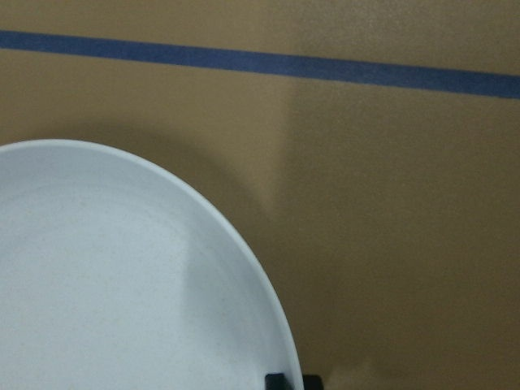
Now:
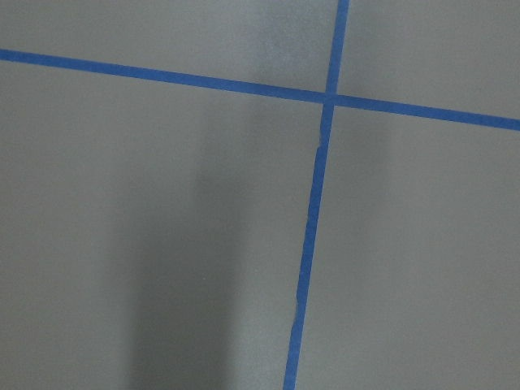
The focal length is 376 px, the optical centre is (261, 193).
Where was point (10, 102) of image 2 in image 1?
out of view
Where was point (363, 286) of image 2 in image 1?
out of view
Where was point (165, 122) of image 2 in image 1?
[256, 150]
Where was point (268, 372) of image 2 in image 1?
out of view
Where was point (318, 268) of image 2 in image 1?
out of view
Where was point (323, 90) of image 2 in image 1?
out of view
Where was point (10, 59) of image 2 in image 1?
out of view
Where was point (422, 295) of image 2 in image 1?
out of view
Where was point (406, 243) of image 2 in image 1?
out of view
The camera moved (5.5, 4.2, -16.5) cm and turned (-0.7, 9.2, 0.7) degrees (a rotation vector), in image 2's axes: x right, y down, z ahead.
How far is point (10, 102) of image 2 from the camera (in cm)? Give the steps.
In image 1: out of view, so can't triangulate
Depth ≈ 33.6 cm
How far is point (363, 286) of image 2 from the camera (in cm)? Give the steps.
In image 1: out of view, so can't triangulate
Depth ≈ 33.0 cm
